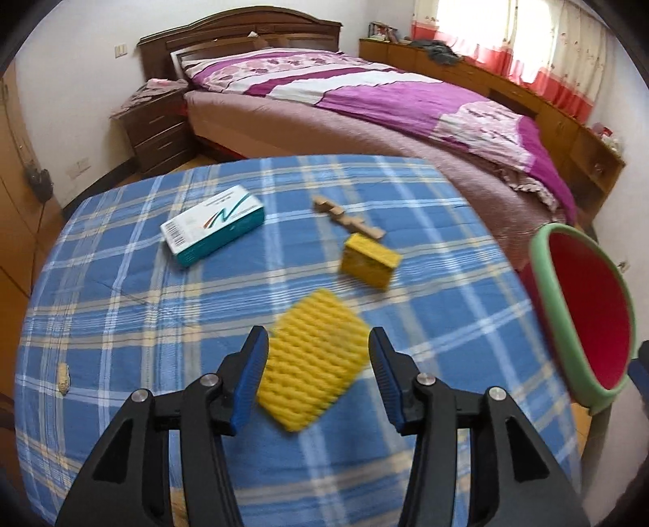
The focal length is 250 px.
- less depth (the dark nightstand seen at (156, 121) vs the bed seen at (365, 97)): the bed
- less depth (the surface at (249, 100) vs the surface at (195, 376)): the surface at (195, 376)
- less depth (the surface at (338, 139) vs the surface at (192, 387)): the surface at (192, 387)
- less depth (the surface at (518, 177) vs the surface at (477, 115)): the surface at (518, 177)
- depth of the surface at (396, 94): 31.9 inches
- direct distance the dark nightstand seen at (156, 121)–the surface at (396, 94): 51.8 inches
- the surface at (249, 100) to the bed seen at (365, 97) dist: 20.3 inches
